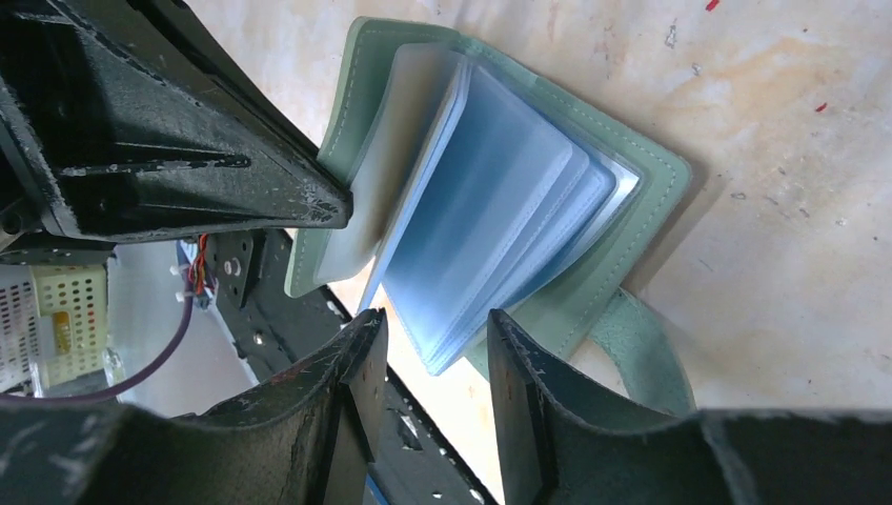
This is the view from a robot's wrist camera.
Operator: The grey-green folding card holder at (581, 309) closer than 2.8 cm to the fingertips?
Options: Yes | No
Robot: No
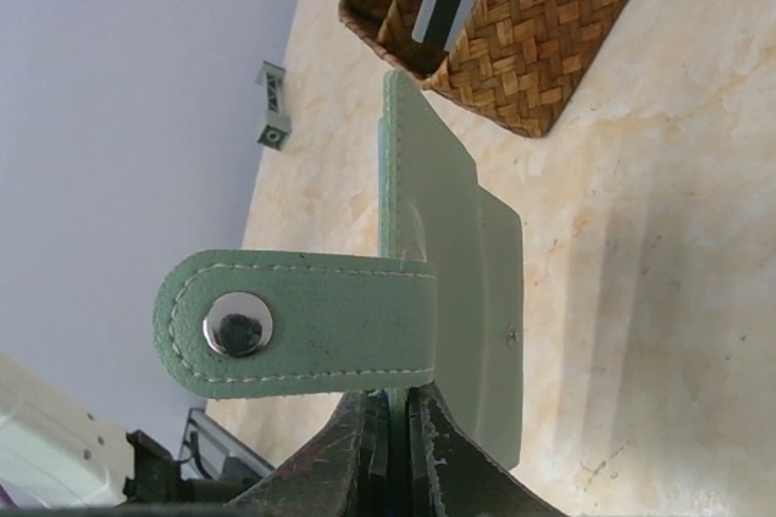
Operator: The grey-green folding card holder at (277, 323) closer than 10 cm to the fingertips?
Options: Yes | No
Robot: Yes
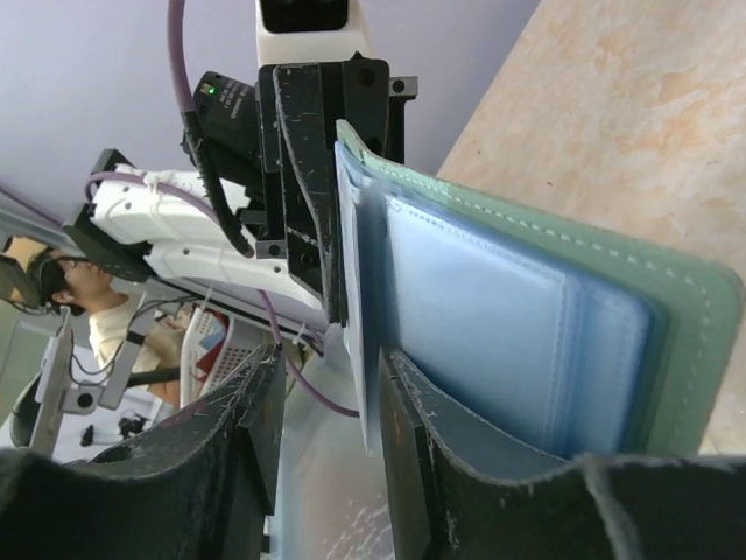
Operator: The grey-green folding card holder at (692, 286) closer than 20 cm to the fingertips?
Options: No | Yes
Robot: Yes
